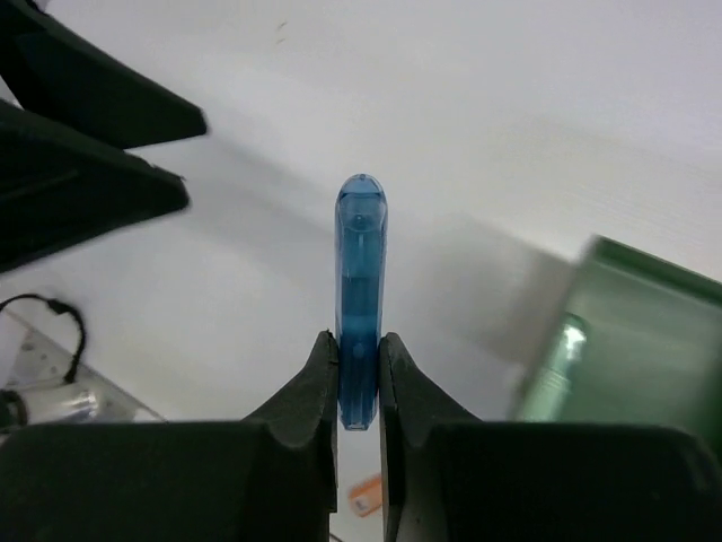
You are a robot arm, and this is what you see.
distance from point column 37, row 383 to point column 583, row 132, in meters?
I get 0.679m.
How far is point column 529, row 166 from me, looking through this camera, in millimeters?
It's about 427mm away.
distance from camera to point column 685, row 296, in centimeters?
26.4cm, roughly.
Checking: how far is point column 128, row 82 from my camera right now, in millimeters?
200mm, roughly.
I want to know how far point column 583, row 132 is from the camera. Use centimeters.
Point column 583, row 132 sits about 41.4cm away.
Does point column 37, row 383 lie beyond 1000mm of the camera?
No
